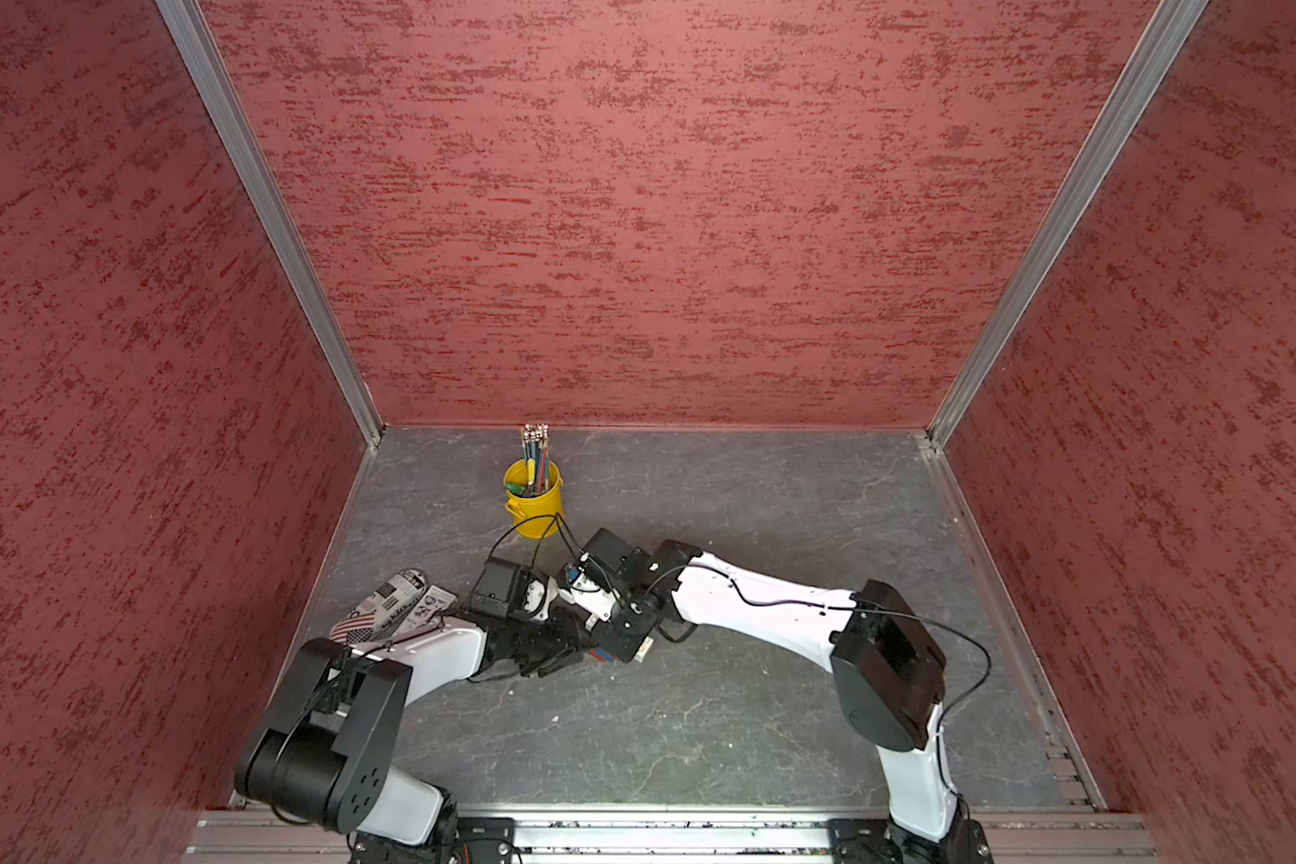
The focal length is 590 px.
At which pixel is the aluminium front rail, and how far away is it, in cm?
(558, 854), 76.9 cm
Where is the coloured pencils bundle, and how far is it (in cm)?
(537, 449), 97.7 cm
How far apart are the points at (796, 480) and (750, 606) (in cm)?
64.5
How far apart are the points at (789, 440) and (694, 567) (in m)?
0.682
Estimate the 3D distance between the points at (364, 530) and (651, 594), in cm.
67.3
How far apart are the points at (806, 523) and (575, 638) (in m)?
0.504
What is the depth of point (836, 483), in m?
1.157
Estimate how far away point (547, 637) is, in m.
0.817
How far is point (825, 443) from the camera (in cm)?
122.0
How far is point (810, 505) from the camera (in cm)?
112.3
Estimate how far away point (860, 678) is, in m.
0.482
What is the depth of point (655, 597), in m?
0.633
